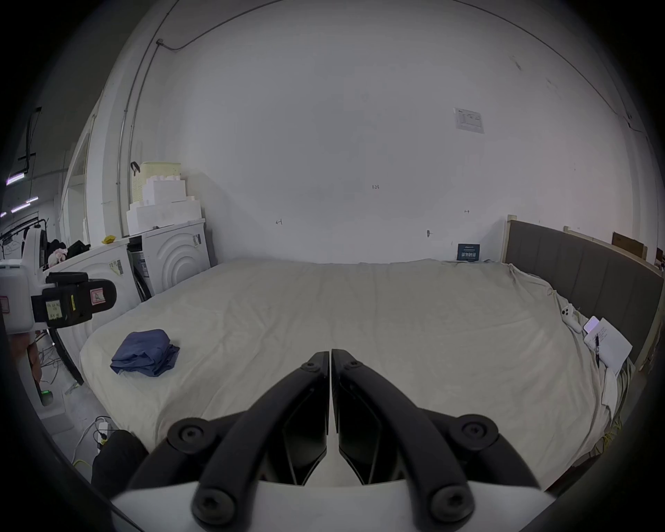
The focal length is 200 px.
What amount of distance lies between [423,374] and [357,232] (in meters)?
0.973

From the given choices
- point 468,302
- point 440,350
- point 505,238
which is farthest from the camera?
point 505,238

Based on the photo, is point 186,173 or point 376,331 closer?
point 376,331

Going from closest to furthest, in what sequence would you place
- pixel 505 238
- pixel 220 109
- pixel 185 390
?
pixel 185 390, pixel 505 238, pixel 220 109

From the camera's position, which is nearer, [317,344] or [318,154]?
[317,344]

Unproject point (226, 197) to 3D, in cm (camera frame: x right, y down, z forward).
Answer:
(-80.5, -52.6, 130.2)

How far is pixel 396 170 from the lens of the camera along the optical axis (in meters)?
1.075

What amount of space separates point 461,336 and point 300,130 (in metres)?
1.376

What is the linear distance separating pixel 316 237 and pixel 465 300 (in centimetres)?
94.6

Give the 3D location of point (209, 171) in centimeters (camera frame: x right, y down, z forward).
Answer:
(-98.1, -75.5, 126.0)

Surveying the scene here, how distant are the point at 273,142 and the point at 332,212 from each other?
64.5cm

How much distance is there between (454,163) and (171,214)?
187.1 cm

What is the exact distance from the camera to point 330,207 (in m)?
1.211

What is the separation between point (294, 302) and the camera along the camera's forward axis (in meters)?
0.719

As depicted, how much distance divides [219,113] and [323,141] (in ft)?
3.135

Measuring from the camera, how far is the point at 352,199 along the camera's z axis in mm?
1175

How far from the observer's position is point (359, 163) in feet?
3.607

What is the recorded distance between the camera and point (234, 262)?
1279mm

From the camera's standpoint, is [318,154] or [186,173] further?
[186,173]

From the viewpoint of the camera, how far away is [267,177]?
1209 millimetres

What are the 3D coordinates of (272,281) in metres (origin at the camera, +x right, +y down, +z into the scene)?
(-0.291, 0.072, 0.928)

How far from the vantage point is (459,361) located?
383 mm

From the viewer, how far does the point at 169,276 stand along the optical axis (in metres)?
0.952
